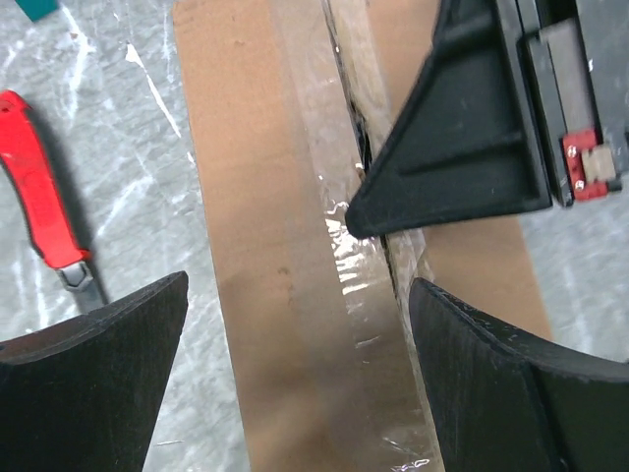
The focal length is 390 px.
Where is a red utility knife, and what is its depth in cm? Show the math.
Position in the image: (23, 151)
Edges: (24, 210), (60, 195)
Size in pixels = √((60 - 24)² + (210 - 195)²) = 39 px
Real size ≈ 2.6 cm
Distance = focal length · real size / size in pixels = 390 · 2.6 / 39 = 26.0 cm
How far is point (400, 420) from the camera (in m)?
0.16
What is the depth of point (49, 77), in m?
0.31
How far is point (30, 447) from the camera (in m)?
0.07
